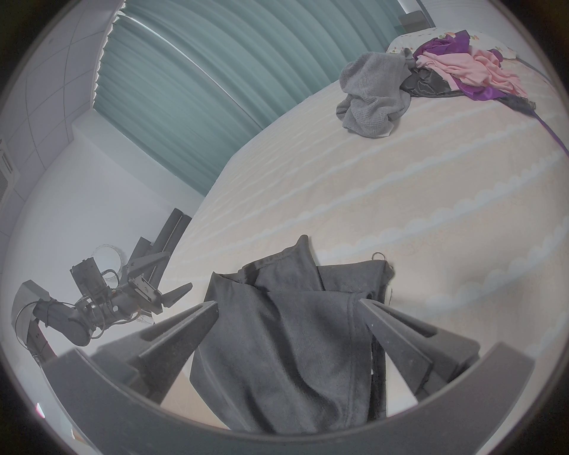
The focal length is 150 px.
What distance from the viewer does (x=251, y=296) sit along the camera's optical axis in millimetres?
196

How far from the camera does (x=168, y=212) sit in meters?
2.09

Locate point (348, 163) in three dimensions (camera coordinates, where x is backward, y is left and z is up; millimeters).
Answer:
(-237, -109, 109)

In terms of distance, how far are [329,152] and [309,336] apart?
31.8 cm

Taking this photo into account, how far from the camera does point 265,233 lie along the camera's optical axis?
0.942 ft

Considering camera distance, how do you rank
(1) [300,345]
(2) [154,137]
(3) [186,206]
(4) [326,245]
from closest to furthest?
(1) [300,345], (4) [326,245], (2) [154,137], (3) [186,206]

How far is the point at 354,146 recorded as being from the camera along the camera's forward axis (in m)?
0.25

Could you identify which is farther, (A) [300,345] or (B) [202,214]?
(B) [202,214]

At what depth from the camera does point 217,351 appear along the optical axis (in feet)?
0.60

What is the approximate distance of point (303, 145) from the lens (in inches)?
15.72

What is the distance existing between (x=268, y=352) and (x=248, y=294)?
0.08 m

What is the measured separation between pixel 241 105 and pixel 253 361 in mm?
1756

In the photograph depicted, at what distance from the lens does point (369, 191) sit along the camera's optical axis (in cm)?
18.4

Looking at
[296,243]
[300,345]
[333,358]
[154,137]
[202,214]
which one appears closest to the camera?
[333,358]

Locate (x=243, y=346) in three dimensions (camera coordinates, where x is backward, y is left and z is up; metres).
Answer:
(-0.164, 0.052, -0.152)

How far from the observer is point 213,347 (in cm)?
19.4

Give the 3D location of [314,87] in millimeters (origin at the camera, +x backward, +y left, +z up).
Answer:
(-1012, -260, 1192)

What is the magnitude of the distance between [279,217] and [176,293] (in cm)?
26.0

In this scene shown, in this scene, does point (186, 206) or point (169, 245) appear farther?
point (186, 206)

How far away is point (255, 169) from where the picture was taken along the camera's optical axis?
21.93 inches

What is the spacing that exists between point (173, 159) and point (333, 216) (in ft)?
8.26

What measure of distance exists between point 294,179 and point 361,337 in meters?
0.30

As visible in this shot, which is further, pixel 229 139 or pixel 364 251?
pixel 229 139
